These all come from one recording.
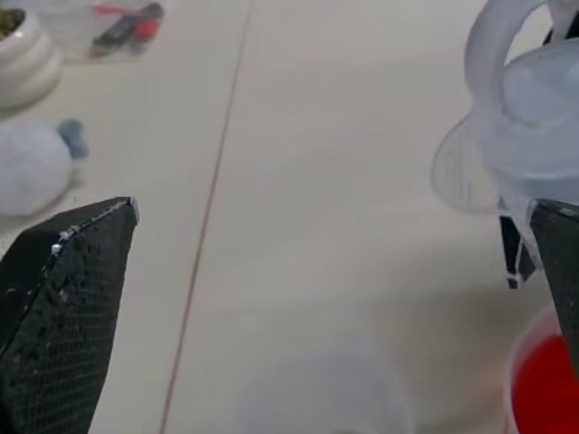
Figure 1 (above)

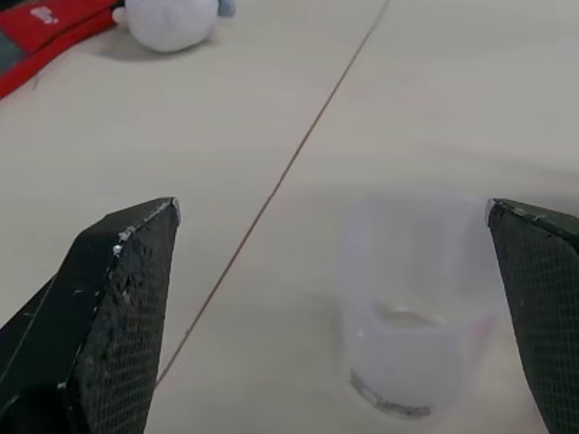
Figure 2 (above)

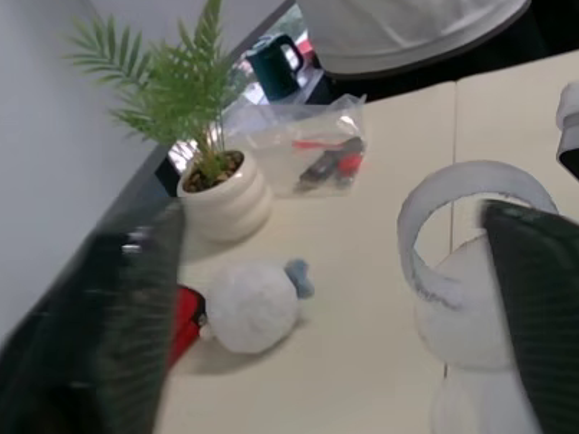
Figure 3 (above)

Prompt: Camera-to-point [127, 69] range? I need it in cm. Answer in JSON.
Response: {"result_cm": 56.3}

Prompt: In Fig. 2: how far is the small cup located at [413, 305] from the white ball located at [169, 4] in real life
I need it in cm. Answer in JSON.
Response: {"result_cm": 31.1}

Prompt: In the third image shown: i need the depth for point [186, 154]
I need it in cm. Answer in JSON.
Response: {"result_cm": 61.7}

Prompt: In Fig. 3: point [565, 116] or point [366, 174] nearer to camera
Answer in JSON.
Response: {"result": "point [565, 116]"}

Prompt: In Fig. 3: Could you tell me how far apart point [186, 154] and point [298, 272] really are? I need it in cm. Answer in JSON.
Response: {"result_cm": 21.0}

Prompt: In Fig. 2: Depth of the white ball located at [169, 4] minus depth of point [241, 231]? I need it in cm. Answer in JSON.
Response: {"result_cm": 10.7}

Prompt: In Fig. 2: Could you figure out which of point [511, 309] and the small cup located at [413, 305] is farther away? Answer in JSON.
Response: {"result": "small cup located at [413, 305]"}

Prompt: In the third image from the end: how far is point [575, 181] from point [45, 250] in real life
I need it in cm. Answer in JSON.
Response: {"result_cm": 11.3}

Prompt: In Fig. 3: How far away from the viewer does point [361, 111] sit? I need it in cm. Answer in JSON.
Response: {"result_cm": 74.8}

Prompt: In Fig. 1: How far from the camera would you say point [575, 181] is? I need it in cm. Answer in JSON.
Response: {"result_cm": 13.0}

